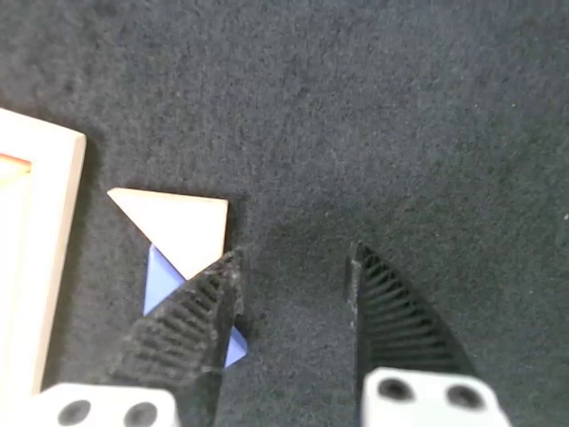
Input: what depth is point (465, 160) at
Answer in millimetres. Roughly is fine. Format: JSON
Output: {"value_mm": 130}
Input: what depth is the tan triangle at (182, 223) at
Answer in millimetres. Roughly is fine. Format: JSON
Output: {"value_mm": 123}
Input: what depth is point (163, 193) at
Answer in millimetres. Roughly is fine. Format: JSON
Output: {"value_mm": 124}
Input: what depth is point (208, 215) at
Answer in millimetres. Roughly is fine. Format: JSON
Output: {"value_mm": 123}
